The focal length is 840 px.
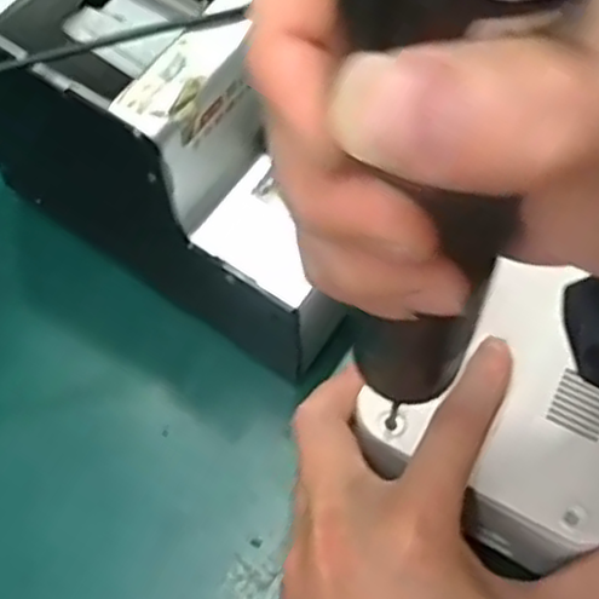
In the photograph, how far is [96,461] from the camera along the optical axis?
1.220 feet

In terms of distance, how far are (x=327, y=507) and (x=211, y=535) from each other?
9.2 cm

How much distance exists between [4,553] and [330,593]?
15.6 centimetres

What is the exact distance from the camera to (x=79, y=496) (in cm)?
36.6

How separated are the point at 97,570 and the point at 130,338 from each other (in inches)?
3.86

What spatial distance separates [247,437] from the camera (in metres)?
0.379

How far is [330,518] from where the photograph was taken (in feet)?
0.932

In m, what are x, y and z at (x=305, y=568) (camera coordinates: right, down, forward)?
(0.001, 0.084, 0.284)

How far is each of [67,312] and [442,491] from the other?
0.655 feet

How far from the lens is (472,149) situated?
118 mm

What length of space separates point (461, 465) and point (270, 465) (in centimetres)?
11.1

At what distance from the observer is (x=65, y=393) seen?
1.255ft

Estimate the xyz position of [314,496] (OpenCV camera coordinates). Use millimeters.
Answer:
(4, 64, 291)

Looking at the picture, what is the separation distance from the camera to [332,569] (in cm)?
27.6

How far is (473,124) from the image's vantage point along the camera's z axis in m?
0.118

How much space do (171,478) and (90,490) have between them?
0.112 ft

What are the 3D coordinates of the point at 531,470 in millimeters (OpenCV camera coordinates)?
(81, 58, 312)

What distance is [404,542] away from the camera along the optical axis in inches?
10.50
